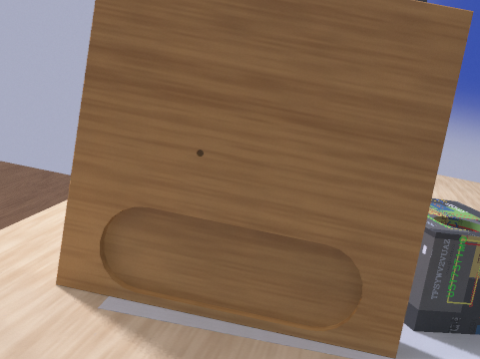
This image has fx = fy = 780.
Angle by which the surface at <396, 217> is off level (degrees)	90
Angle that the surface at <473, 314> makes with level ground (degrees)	90
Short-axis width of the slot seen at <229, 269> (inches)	2
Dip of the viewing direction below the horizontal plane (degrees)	10
